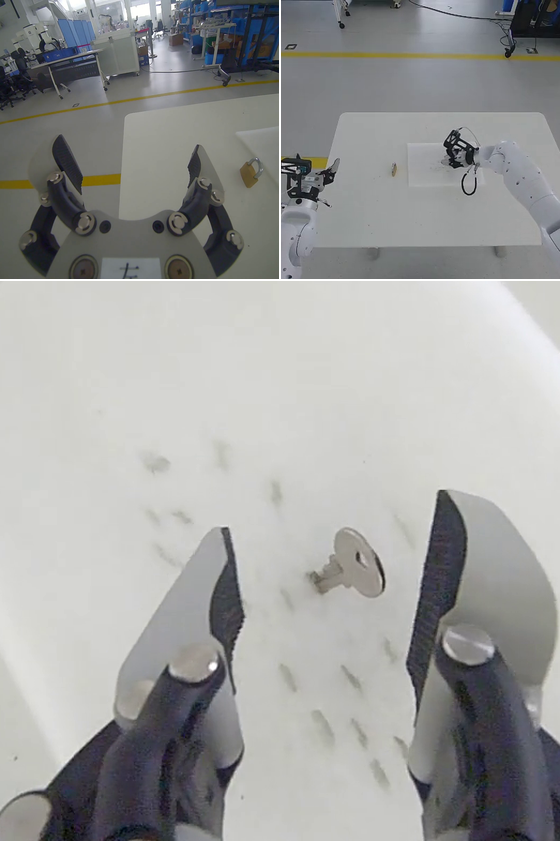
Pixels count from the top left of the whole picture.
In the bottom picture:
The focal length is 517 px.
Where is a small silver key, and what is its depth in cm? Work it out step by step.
Location: (350, 566)
Opposite edges: (347, 587), (351, 529)
Span in pixels = √((351 − 347)² + (587 − 529)²) = 58 px
True span ≈ 1.7 cm
Depth = focal length × true span ÷ span in pixels = 517 × 1.7 ÷ 58 = 15.2 cm
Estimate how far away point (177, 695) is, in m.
0.08
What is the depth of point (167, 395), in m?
0.16
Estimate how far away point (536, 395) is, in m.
0.14
